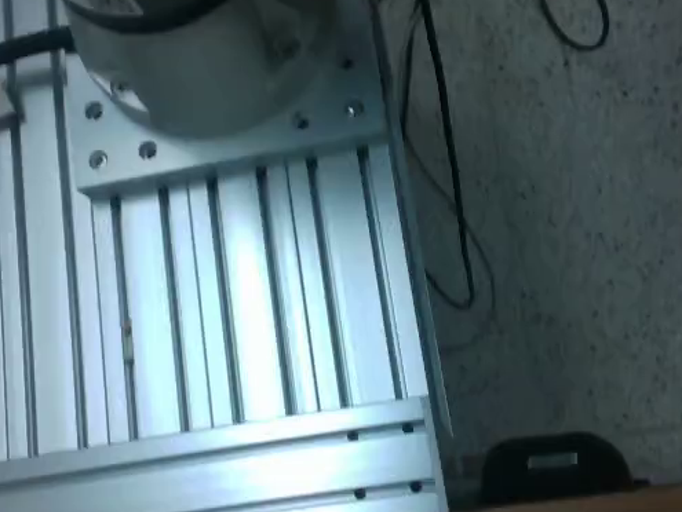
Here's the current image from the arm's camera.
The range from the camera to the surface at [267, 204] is 492 mm.
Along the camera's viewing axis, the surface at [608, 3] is 1339 mm out.
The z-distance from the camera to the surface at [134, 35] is 405 mm.
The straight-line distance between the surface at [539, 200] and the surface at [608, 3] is 332 mm.
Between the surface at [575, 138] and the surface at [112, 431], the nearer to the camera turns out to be the surface at [112, 431].
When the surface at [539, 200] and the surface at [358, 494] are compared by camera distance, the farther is the surface at [539, 200].
